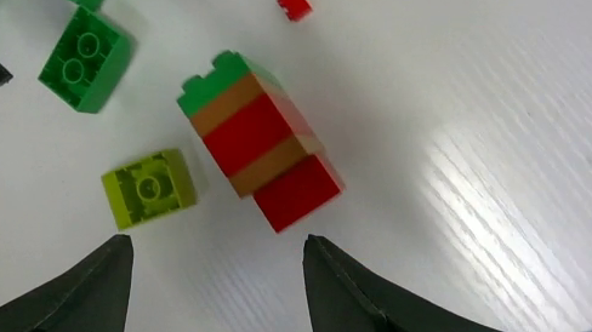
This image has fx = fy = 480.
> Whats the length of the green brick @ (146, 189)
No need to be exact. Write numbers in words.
Four centimetres
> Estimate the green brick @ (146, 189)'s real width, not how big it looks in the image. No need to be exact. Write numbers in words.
Three centimetres
